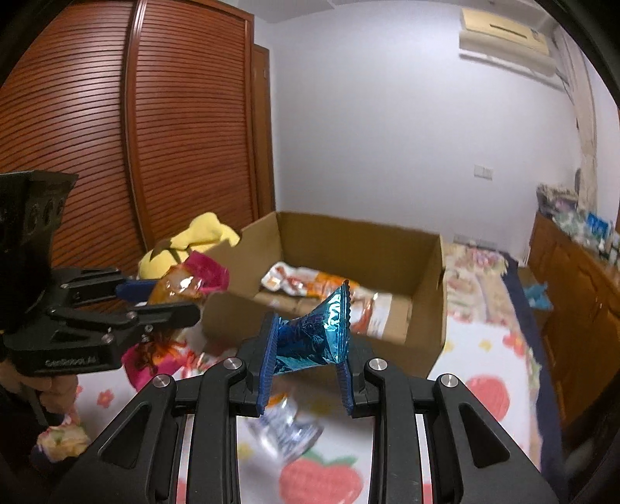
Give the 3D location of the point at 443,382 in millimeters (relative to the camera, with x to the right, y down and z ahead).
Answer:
(46, 42, 61)

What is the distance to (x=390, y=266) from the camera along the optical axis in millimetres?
391

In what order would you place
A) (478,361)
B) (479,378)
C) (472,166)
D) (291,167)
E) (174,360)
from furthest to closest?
(291,167), (472,166), (478,361), (479,378), (174,360)

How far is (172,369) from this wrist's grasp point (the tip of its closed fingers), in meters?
0.10

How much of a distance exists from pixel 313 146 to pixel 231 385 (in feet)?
7.36

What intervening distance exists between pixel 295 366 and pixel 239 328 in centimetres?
18.1

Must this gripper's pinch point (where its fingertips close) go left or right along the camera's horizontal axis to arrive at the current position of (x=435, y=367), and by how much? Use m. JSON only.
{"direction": "right", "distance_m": 0.173}

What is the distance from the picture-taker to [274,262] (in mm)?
466

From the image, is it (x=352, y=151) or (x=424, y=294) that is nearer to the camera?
(x=424, y=294)

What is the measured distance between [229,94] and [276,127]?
123.8cm

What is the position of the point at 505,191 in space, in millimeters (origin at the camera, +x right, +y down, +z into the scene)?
(1639, -531, 1377)

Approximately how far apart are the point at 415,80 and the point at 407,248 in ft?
6.08

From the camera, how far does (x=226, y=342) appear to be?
313 mm

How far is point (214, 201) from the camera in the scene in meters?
1.08

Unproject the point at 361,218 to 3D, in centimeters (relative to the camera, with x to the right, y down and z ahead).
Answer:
(52.7, -35.3, 213.9)

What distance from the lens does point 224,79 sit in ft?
2.96

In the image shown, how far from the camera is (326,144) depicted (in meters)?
1.98

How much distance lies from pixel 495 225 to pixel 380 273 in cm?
189.1

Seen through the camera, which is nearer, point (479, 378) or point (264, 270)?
point (479, 378)

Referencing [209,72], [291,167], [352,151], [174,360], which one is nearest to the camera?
[174,360]

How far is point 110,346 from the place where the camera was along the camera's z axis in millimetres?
81

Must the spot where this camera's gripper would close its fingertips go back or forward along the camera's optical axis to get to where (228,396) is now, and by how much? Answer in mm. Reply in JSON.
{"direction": "back", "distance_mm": 67}

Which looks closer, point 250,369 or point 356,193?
point 250,369

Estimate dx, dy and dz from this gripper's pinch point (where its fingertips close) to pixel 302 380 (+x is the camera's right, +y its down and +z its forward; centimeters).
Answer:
(-0.3, 11.3, 13.4)

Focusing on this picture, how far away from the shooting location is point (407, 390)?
2.45 inches

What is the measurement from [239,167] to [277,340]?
124.4cm

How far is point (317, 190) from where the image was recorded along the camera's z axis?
2229 mm
